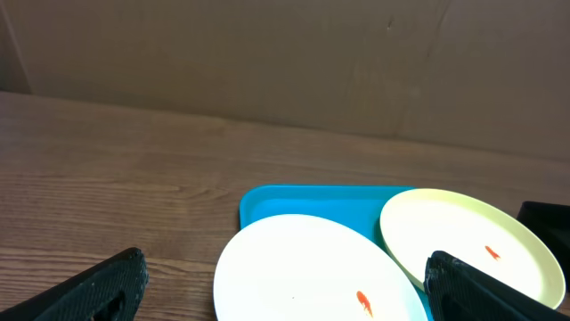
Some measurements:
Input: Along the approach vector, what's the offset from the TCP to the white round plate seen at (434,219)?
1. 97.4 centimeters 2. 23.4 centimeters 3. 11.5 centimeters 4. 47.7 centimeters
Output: 2. 23.4 centimeters
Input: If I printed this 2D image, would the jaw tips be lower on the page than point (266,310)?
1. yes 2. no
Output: 2. no
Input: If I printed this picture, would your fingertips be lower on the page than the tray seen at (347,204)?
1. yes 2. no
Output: 1. yes
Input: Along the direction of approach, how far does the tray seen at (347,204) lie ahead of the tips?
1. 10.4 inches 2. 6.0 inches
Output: 1. 10.4 inches
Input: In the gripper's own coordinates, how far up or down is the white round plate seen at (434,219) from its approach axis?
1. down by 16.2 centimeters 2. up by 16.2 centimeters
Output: 1. down by 16.2 centimeters
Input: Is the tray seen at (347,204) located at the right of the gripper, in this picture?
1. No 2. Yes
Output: 2. Yes
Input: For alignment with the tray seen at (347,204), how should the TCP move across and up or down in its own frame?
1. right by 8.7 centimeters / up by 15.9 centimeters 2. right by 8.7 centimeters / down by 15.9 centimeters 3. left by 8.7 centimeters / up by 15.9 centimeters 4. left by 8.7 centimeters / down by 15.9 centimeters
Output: 2. right by 8.7 centimeters / down by 15.9 centimeters
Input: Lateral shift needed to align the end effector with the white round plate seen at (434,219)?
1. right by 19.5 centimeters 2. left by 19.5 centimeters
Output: 1. right by 19.5 centimeters
